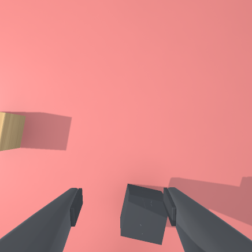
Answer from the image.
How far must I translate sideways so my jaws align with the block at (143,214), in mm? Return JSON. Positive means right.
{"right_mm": 18}
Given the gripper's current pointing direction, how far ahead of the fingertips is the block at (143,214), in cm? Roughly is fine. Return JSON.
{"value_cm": 2}
